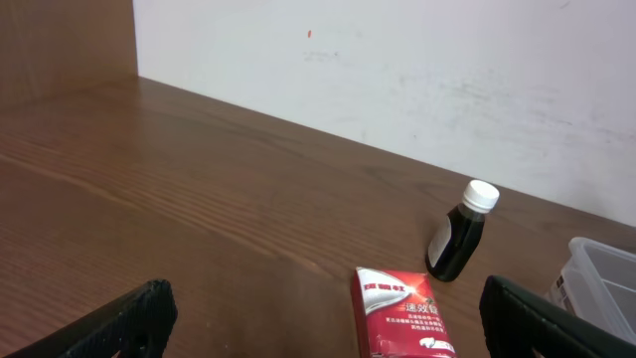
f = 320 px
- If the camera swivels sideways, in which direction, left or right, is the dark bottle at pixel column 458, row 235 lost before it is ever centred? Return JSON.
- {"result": "left"}
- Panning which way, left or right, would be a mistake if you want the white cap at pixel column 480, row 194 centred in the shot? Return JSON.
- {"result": "left"}
